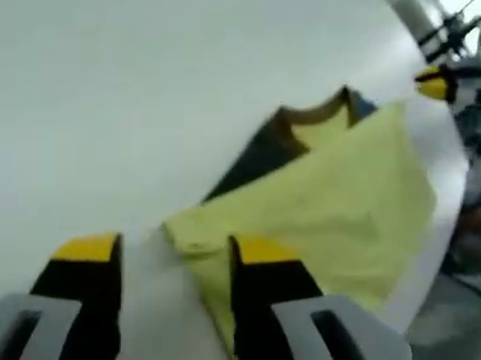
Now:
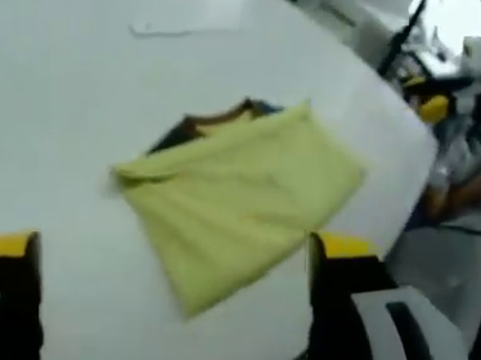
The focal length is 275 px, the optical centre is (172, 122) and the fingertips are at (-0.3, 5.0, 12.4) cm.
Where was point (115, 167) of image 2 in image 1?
[174, 235]
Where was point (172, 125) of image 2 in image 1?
[261, 120]
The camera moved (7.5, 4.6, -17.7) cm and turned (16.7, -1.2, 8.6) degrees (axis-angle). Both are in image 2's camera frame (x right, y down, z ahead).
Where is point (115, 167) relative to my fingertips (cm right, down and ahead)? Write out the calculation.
Same point in image 1: (174, 235)
Lens distortion: small
Corrected for the turn = (174, 235) rotated by (-16.7, 1.2, -8.6) degrees = (208, 342)
Disparity in y = 342 - 167 = 175 px
Pixels from centre = 342 - 122 = 220 px
Depth = (focal length * move down - pixels from centre * move ahead) / disparity = (275 * 4.6 - 220 * (-17.7)) / 175 = (1265 - (-3894)) / 175 = 5159 / 175 = 29.5 cm
Right of the camera ≈ -6.3 cm
Down from the camera ≈ 5.0 cm
Offset = (right, down, depth) - fingertips = (-6.3, 5.0, 29.5) - (-0.3, 5.0, 12.4) = (-6.0, 0.0, 17.1) cm
If I closed now, would that point be between the fingertips? no
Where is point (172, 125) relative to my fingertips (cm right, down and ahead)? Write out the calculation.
Same point in image 1: (261, 120)
Lens distortion: small
Corrected for the turn = (261, 120) rotated by (-16.7, 1.2, -8.6) degrees = (275, 188)
Disparity in x = 275 - 172 = 103 px
Pixels from centre = 275 - 172 = 103 px
Depth = (focal length * move right - pixels from centre * move ahead) / disparity = (275 * 7.5 - 103 * (-17.7)) / 103 = (2062.5 - (-1823.1)) / 103 = 3885.6 / 103 = 37.7 cm
Right of the camera = (x - centre x) * depth / focal length = (172 - 172) * 37.7 / 275 = 0.0 cm
Down from the camera = (y - centre y) * depth / focal length = (125 - 122) * 37.7 / 275 = 0.4 cm
Offset = (right, down, depth) - fingertips = (0.0, 0.4, 37.7) - (-0.3, 5.0, 12.4) = (0.3, -4.6, 25.3) cm
If I closed now, would that point be between the fingertips? no
